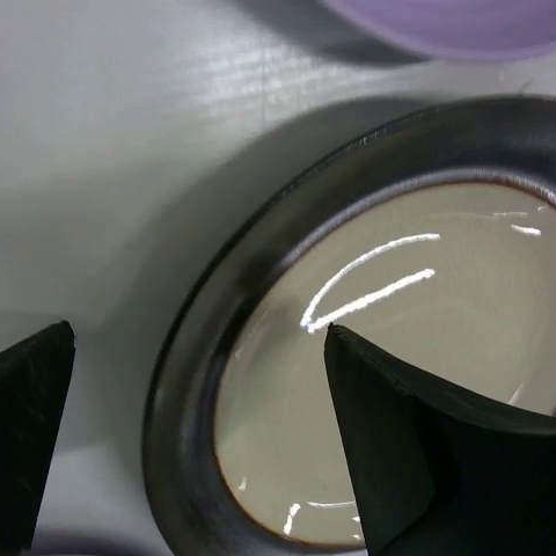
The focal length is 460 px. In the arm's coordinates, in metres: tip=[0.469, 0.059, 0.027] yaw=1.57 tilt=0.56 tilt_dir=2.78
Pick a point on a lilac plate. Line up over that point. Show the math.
Lilac plate: pixel (465, 29)
Going straight down, the gripper lands at: (200, 335)
Offset right in the picture ≈ 0.080 m
Offset up in the picture ≈ 0.091 m
Picture right, in the arm's axes = (cos(yaw), sin(yaw)) = (cos(1.57), sin(1.57)) = (0.001, 1.000)
Picture up, in the arm's axes = (-sin(yaw), cos(yaw)) = (-1.000, 0.001)
Move = offset right × picture right + offset up × picture up = 0.080 × (0.001, 1.000) + 0.091 × (-1.000, 0.001) = (-0.091, 0.080) m
Goal = tip + move = (0.469, 0.059) + (-0.091, 0.080) = (0.378, 0.139) m
Length of the move = √((-0.091)² + 0.080²) = 0.121 m
Lined up to begin with (within 0.02 m)? 0.121 ≥ 0.02, so no
